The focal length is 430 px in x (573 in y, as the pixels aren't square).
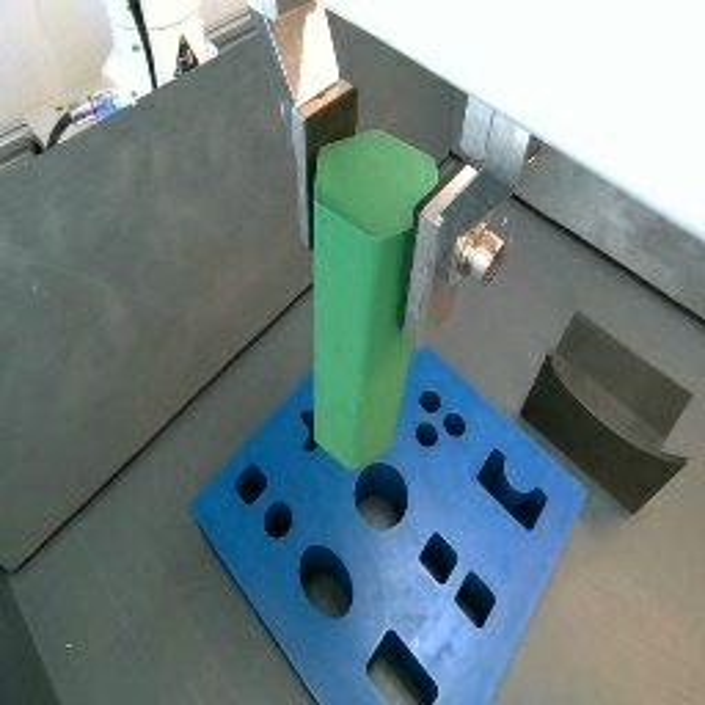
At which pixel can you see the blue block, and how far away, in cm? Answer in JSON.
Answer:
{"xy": [276, 524], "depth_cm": 35.6}

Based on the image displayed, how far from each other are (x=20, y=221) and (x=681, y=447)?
2.031 ft

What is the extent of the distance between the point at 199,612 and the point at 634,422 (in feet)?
1.42

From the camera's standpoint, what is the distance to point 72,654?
33.1cm

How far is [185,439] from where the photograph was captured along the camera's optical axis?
1.378ft

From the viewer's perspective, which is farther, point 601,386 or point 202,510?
point 601,386

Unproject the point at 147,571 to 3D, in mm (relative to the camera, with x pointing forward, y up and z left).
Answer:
(361, -137, 166)

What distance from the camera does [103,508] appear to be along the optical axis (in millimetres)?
386

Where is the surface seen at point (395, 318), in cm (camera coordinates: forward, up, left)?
(14.3, 0.9, -1.7)

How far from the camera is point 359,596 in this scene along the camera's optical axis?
308 millimetres

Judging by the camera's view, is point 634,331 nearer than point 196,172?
No

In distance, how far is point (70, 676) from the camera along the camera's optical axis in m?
0.32

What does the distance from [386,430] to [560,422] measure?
28.5 centimetres

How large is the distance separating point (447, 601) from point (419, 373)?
15.2 centimetres

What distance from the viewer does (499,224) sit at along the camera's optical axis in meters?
0.57

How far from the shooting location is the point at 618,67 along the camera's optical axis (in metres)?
0.06

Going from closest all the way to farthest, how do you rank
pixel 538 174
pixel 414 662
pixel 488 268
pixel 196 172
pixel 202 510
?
pixel 488 268, pixel 414 662, pixel 202 510, pixel 196 172, pixel 538 174

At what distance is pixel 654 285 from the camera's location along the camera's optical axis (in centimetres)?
52.1
